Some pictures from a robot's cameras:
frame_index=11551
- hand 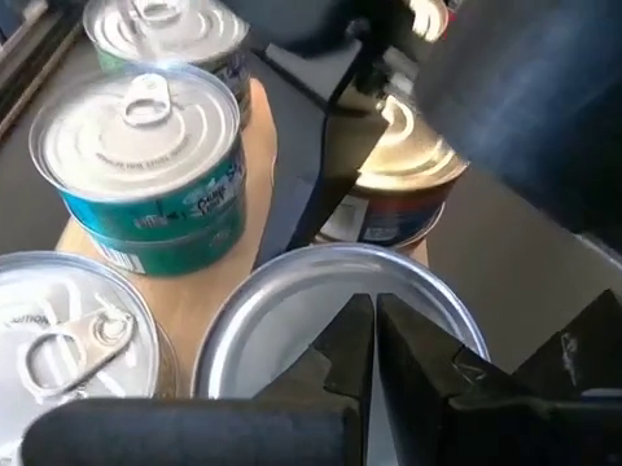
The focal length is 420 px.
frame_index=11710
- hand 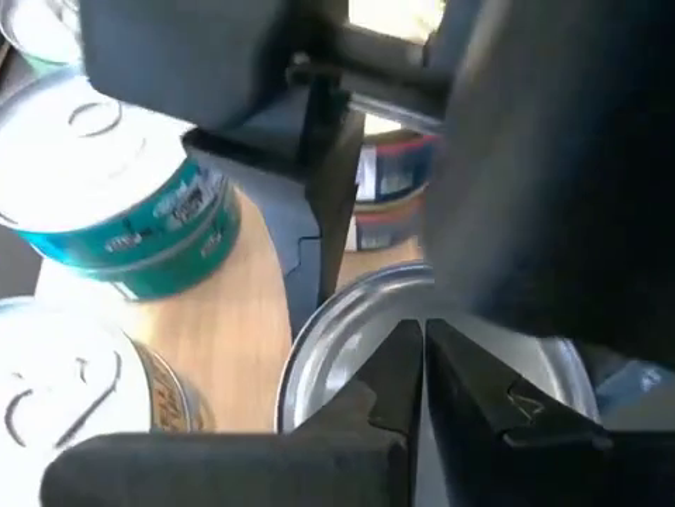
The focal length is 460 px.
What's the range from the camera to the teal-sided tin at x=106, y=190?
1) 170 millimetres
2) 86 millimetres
1)
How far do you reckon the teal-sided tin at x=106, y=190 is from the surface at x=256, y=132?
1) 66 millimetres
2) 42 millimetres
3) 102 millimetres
3)
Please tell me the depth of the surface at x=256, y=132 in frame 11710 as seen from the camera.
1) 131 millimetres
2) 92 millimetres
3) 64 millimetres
2)
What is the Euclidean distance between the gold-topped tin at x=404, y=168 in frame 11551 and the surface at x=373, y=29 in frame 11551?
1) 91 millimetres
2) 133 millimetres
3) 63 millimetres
3)
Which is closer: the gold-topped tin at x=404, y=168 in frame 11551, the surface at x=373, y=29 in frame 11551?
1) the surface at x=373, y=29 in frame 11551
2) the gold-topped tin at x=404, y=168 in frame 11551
1)
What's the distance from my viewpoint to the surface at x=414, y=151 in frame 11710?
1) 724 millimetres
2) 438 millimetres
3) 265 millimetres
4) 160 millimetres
4)
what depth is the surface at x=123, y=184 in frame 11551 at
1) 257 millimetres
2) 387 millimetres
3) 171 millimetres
3)
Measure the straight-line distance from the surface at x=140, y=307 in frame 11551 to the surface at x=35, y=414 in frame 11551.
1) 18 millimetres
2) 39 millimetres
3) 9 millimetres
2)
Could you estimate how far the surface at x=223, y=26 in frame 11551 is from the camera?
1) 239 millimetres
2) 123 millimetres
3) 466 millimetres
1)
